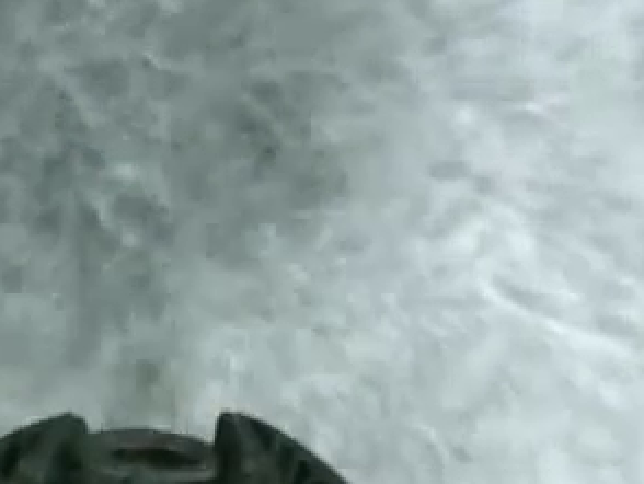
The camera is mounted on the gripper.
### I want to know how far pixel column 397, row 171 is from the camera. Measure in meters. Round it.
approx. 0.15 meters

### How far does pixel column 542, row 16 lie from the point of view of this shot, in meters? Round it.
approx. 0.15 meters

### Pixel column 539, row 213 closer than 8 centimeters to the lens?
no

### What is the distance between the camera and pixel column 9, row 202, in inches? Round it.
approx. 5 inches

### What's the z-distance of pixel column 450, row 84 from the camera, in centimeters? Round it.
approx. 15 centimeters

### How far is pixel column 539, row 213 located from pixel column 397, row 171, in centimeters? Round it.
approx. 2 centimeters

